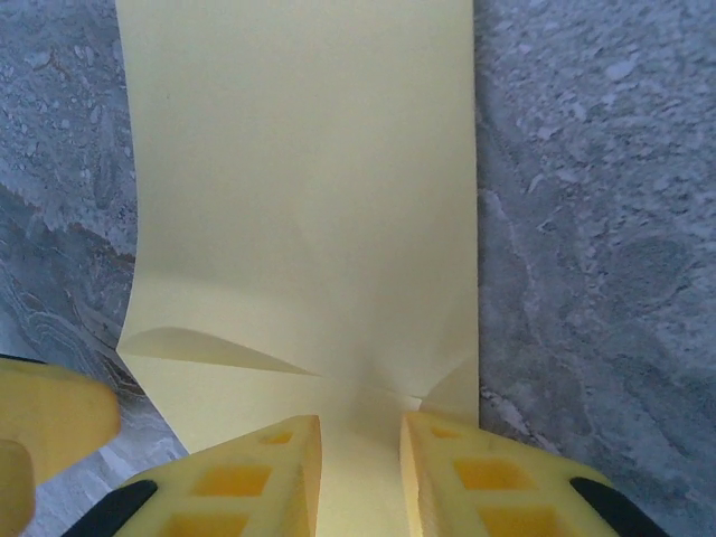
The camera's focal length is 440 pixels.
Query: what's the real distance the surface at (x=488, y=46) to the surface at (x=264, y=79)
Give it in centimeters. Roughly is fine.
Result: Straight line: 5cm.
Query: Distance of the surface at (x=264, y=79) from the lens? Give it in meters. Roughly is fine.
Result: It's roughly 0.10m from the lens.
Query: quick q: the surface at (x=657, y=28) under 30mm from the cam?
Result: nope
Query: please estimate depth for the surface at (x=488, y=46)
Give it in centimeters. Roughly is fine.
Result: It's 8cm away.
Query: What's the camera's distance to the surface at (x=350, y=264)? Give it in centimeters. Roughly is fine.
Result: I'd estimate 10cm.
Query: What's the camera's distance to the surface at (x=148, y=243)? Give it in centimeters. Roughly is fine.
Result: Maybe 13cm.
